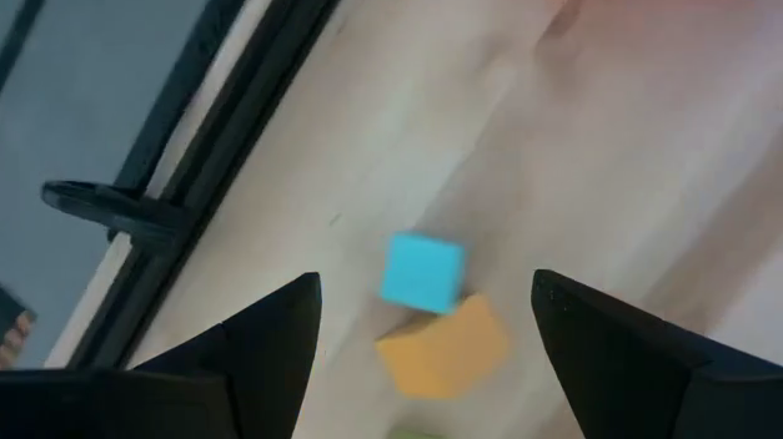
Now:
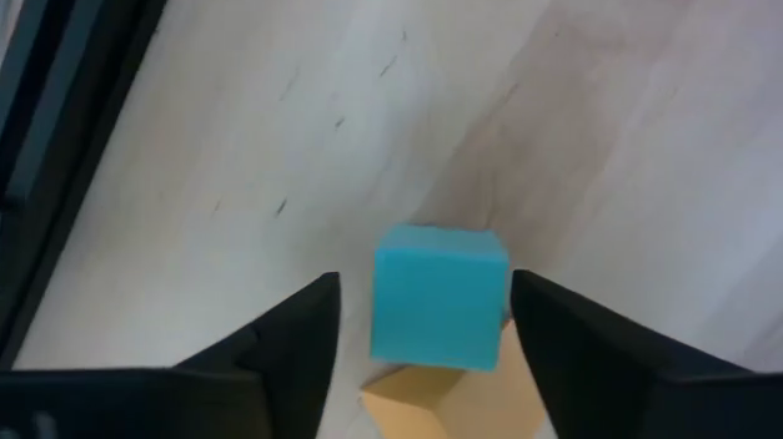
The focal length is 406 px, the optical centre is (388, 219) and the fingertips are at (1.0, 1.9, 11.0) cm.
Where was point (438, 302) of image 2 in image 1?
[421, 269]
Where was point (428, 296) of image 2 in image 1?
[415, 265]
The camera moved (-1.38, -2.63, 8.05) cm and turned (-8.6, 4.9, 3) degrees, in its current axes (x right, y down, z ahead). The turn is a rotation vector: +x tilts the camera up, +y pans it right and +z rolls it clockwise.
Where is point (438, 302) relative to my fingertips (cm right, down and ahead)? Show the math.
Match in image 1: (421, 269)
Lens distortion: small
Corrected for the turn = (421, 269) rotated by (8.6, -4.9, -3) degrees = (387, 207)
Parallax in y = 207 - 302 = -95 px
Pixels from centre = 207 - 219 = -12 px
Depth = (focal length * move down - pixels from centre * move ahead) / parallax = (406 * (-2.63) - (-12) * 8.05) / (-95) = (-1067.78 - (-96.6)) / (-95) = -971.18 / (-95) = 10.2 cm
Right of the camera = (x - centre x) * depth / focal length = (438 - 388) * 10.2 / 406 = 1.3 cm
Down from the camera = (y - centre y) * depth / focal length = (302 - 219) * 10.2 / 406 = 2.1 cm
From the fingertips = (right, down, depth) - fingertips = (1.3, 2.1, 10.2) - (1.0, 1.9, 11.0) = (0.3, 0.2, -0.8) cm
Between the fingers? yes
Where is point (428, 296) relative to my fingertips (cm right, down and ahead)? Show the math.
Match in image 1: (415, 265)
Lens distortion: small
Corrected for the turn = (415, 265) rotated by (8.6, -4.9, -3) degrees = (381, 203)
Parallax in y = 203 - 296 = -93 px
Pixels from centre = 203 - 219 = -16 px
Depth = (focal length * move down - pixels from centre * move ahead) / parallax = (406 * (-2.63) - (-16) * 8.05) / (-93) = (-1067.78 - (-128.8)) / (-93) = -938.98 / (-93) = 10.1 cm
Right of the camera = (x - centre x) * depth / focal length = (428 - 388) * 10.1 / 406 = 1.0 cm
Down from the camera = (y - centre y) * depth / focal length = (296 - 219) * 10.1 / 406 = 1.9 cm
From the fingertips = (right, down, depth) - fingertips = (1.0, 1.9, 10.1) - (1.0, 1.9, 11.0) = (0.0, 0.0, -0.9) cm
Between the fingers? yes
